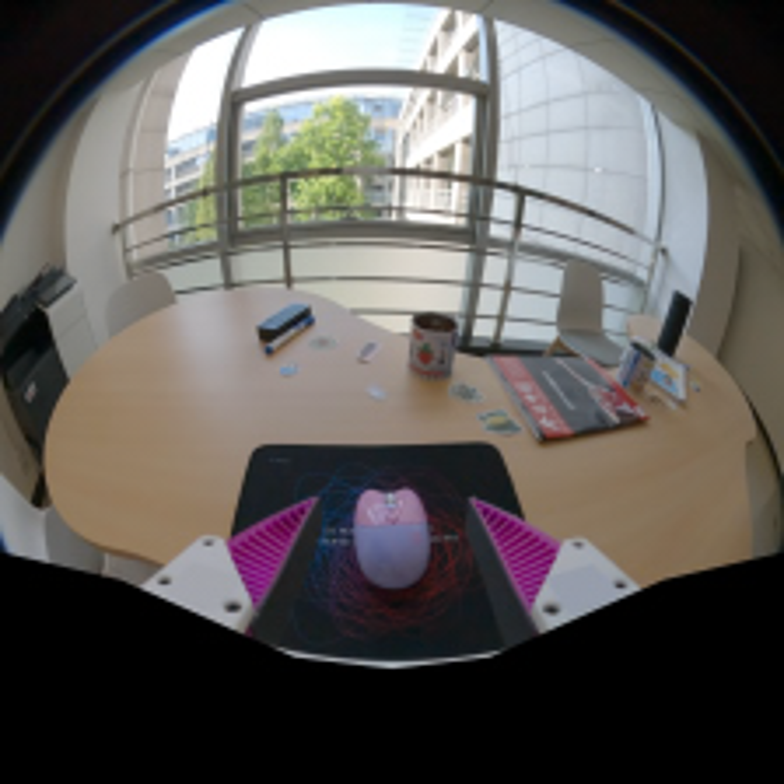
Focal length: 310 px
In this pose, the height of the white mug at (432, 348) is 8.4 cm.
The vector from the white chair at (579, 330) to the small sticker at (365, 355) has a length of 137.0 cm.
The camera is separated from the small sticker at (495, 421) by 40.4 cm.
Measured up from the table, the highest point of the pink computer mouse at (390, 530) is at 4.2 cm.
